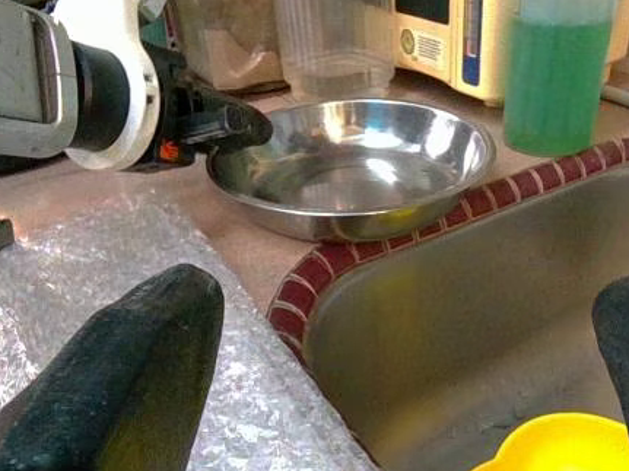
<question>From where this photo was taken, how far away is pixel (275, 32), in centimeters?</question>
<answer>49.3</answer>
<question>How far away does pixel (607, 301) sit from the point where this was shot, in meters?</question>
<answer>0.093</answer>
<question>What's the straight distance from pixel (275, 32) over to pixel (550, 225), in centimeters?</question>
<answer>27.4</answer>
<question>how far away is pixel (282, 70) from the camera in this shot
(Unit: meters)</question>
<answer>0.509</answer>
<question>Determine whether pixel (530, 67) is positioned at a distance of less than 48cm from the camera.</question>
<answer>yes</answer>
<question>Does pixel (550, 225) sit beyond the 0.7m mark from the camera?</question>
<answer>no</answer>
